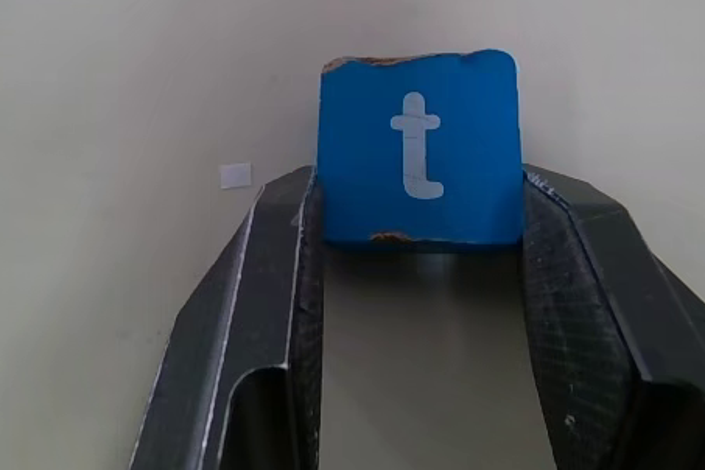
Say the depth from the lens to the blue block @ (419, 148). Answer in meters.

Roughly 0.098 meters.

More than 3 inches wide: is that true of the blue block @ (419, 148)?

No.

